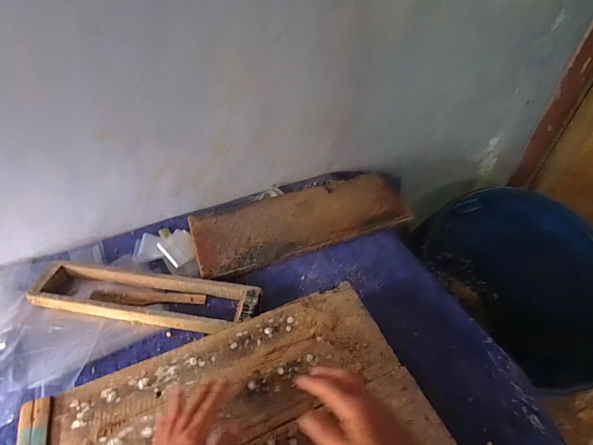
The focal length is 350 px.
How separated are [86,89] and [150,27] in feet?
0.528

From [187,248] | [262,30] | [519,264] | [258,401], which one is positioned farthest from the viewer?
[519,264]

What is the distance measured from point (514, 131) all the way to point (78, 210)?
1373 millimetres

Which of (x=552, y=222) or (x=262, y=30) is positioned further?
(x=552, y=222)

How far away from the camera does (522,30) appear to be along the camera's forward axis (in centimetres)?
93.9

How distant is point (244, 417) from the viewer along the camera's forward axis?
1.514 feet

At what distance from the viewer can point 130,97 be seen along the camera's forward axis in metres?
0.654

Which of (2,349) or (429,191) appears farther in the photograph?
(429,191)

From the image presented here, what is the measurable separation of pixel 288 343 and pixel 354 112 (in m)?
0.597

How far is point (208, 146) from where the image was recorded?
0.787m

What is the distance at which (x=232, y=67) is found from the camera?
0.714 meters

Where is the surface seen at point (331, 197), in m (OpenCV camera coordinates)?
(0.083, -0.060, 0.834)

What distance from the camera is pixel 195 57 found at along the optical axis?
26.79 inches

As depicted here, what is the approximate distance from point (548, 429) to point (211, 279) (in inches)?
23.20

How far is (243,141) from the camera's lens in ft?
2.664

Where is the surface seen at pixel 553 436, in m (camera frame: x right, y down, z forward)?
(0.368, 0.306, 0.498)

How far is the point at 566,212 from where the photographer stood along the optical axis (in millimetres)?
994

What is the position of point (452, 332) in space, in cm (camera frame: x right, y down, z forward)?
(26.4, 18.8, 59.1)

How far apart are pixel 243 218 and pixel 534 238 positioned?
96.7 cm

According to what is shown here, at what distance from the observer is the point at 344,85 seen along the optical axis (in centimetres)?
81.4

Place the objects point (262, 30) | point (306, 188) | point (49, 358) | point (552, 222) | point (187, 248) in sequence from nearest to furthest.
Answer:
point (49, 358) < point (262, 30) < point (187, 248) < point (306, 188) < point (552, 222)

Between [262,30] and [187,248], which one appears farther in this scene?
[187,248]

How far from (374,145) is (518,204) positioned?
57.4 centimetres
